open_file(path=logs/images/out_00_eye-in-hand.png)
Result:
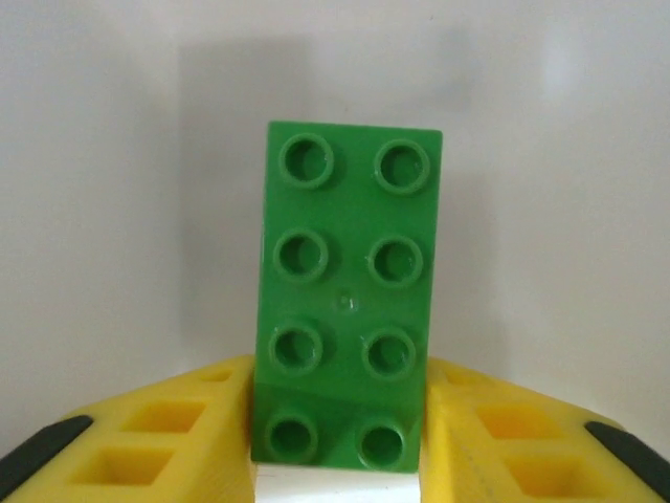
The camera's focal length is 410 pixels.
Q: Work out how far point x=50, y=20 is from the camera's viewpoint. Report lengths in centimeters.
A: 13.5 cm
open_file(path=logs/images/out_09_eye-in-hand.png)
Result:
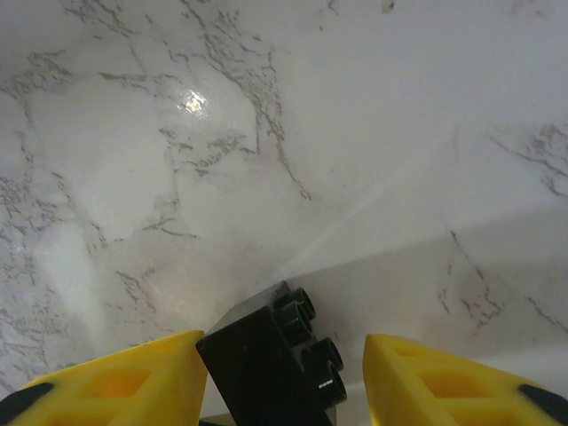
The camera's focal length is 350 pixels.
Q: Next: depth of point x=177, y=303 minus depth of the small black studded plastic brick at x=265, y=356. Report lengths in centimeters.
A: 3.6 cm
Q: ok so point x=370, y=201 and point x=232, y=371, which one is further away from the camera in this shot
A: Point x=370, y=201
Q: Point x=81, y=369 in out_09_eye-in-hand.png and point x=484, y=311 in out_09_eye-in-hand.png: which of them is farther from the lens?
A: Point x=484, y=311 in out_09_eye-in-hand.png
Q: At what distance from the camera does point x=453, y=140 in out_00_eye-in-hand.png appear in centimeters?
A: 12.6 cm
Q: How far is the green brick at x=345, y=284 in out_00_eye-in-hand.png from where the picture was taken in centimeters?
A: 7.8 cm
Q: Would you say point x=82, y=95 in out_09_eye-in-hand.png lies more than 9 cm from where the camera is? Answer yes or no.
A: Yes
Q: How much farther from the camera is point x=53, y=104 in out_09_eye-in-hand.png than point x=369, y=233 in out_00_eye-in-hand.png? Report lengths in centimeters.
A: 3.9 cm
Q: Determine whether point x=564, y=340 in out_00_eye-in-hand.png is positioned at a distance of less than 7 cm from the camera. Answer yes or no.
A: No
